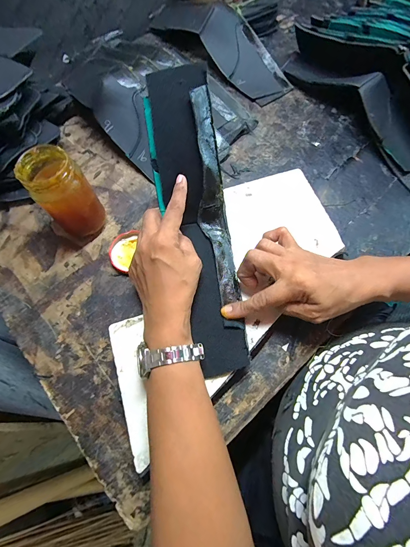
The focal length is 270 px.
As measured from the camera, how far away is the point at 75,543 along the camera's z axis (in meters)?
0.71

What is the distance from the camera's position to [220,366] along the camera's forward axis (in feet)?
0.90

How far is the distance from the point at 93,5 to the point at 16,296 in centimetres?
53.1

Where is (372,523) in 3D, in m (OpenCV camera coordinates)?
(0.089, 0.134, 0.143)

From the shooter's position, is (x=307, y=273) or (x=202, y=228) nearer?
(x=307, y=273)

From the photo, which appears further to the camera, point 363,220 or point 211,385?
point 363,220

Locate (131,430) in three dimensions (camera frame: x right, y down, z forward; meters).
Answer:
(-0.072, 0.154, 0.261)

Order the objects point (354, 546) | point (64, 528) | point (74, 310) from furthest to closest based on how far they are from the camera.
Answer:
point (64, 528), point (74, 310), point (354, 546)

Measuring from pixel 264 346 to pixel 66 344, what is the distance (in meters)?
0.23

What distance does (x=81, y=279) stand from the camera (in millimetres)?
345

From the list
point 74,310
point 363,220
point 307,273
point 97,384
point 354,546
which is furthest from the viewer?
point 363,220

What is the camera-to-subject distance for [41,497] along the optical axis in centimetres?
65.1

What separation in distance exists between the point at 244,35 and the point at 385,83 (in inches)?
9.84

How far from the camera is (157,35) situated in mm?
524

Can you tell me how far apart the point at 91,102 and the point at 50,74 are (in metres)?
0.22

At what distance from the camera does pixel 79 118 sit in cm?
45.4

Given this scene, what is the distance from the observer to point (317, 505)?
171 mm

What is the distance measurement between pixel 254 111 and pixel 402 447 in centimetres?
47.7

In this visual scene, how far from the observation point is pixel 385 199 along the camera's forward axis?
1.235 feet

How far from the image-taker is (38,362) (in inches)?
12.08

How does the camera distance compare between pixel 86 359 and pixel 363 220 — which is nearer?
pixel 86 359

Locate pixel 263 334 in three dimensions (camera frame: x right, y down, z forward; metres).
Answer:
(0.064, 0.067, 0.291)

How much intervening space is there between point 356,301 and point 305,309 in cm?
5.1
